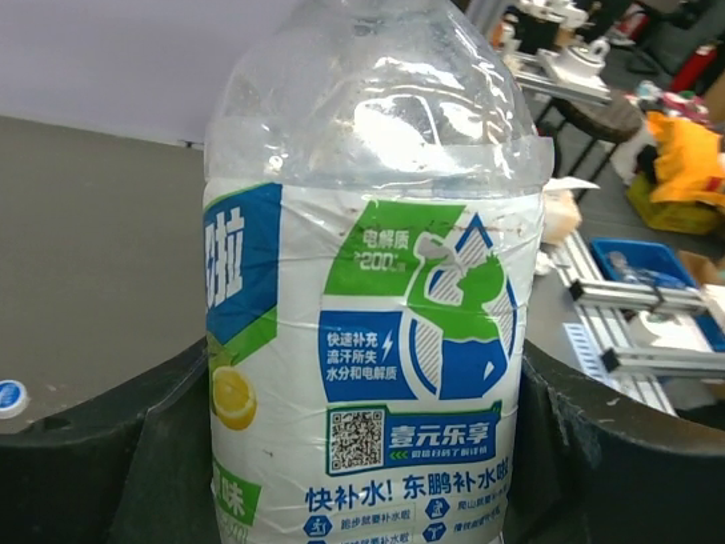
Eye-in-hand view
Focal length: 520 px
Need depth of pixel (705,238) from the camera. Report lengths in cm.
Roughly 270.7 centimeters
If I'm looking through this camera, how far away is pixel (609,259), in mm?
Roughly 1506 millimeters
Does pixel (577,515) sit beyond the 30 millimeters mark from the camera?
Yes
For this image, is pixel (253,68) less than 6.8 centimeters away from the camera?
No
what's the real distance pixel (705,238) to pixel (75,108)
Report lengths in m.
Roughly 2.963 meters
